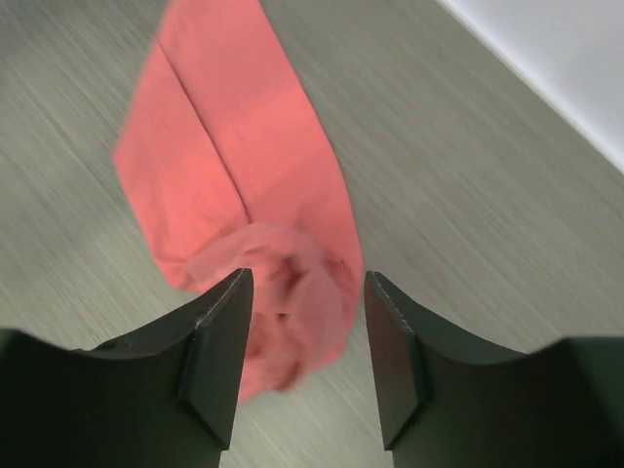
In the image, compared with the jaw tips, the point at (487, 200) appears higher.
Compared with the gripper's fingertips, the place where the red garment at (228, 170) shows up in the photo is higher.
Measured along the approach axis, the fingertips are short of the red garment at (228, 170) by 0.253 meters.
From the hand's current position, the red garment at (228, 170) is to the left.
